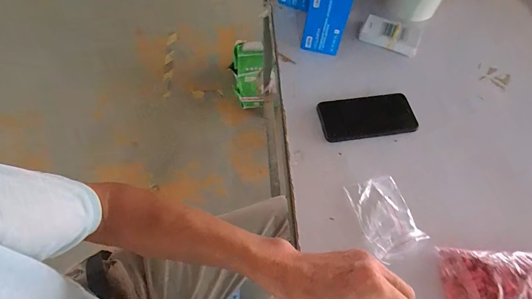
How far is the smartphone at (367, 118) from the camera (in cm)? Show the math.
Edges: (320, 123), (413, 111)
Physical span across the line of sight ≈ 15.5 cm
Span in the image = √((413 − 320)² + (123 − 111)²) = 94 px
Focal length ≈ 300 px
Distance from the camera = focal length × physical span ÷ span in the image = 300 × 15.5 ÷ 94 = 49.5 cm
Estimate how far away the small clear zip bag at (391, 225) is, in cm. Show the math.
Edges: (365, 180), (407, 255)
Physical span across the line of sight ≈ 11.8 cm
Span in the image = √((407 − 365)² + (255 − 180)²) = 86 px
Distance from the camera = focal length × physical span ÷ span in the image = 300 × 11.8 ÷ 86 = 41.2 cm
